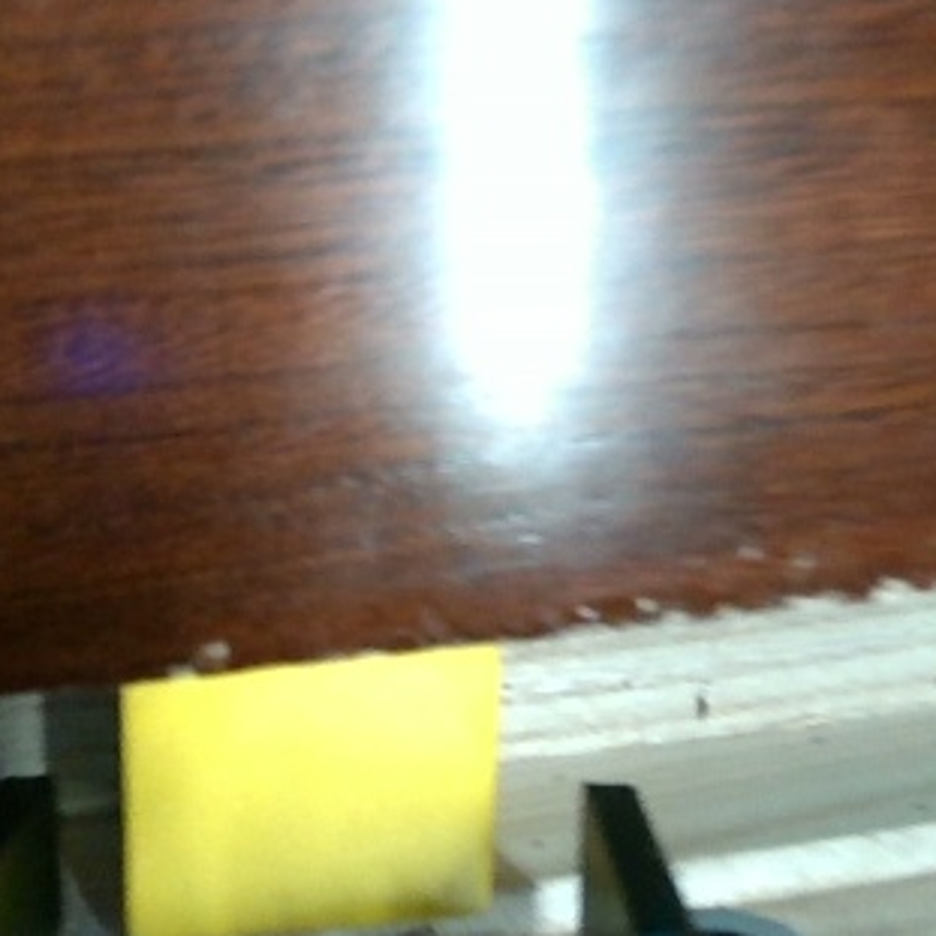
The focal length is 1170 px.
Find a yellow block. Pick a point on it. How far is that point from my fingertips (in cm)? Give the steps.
Where the fingertips would meet: pixel (328, 835), depth ≈ 16.4 cm
Yellow block: pixel (299, 799), depth ≈ 15.3 cm
Forward = object depth − fingertip depth = 15.3 − 16.4 = -1.1 cm
Right of the fingertips ≈ -0.3 cm
Down from the fingertips ≈ -0.9 cm
Distance = √(forward² + right² + down²) = √((-1.1)² + (-0.3)² + (-0.9)²) = 1.5 cm
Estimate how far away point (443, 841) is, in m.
0.16
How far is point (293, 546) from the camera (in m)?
0.11
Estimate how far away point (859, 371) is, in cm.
11.8
